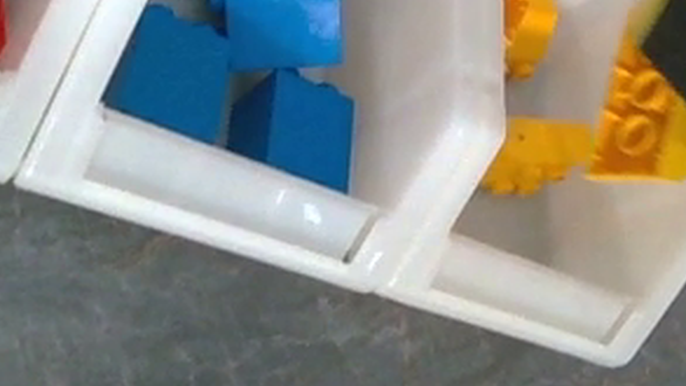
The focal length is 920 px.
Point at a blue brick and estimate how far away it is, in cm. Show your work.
Pixel: (284, 17)
Edge pixels: (222, 24), (339, 18)
Apparent size = sqrt((339 - 222)^2 + (24 - 18)^2) = 117 px
True size ≈ 3.9 cm
Distance from the camera = focal length * true size / apparent size = 920 * 3.9 / 117 = 30.7 cm
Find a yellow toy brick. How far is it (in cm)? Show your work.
Pixel: (539, 153)
Edge pixels: (535, 190), (542, 120)
Apparent size = sqrt((542 - 535)^2 + (190 - 120)^2) = 70 px
True size ≈ 3.0 cm
Distance from the camera = focal length * true size / apparent size = 920 * 3.0 / 70 = 39.4 cm
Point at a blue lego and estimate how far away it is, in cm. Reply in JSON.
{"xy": [296, 122], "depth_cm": 30.1}
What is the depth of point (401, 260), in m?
0.29
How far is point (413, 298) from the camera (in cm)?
30.5
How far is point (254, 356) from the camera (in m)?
0.30
